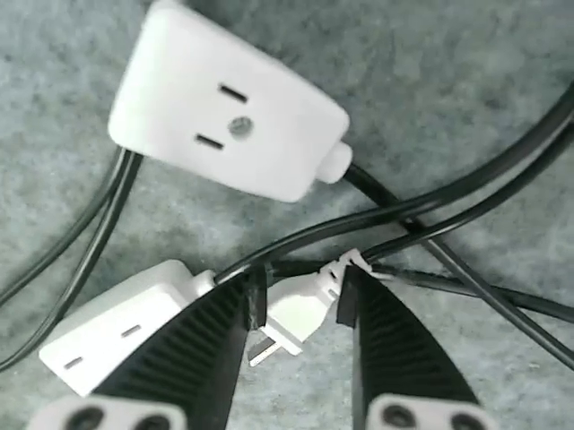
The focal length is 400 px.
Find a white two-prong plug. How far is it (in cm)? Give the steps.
Position in the image: (300, 300)
Endpoints: (277, 283), (321, 323)
Apparent size = √((321 − 277)² + (323 − 283)²) = 59 px
Real size ≈ 2.0 cm
Distance = focal length × real size ÷ apparent size = 400 × 2.0 ÷ 59 = 13.6 cm
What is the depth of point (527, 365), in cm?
14.3
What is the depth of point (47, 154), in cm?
11.5
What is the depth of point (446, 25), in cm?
9.8
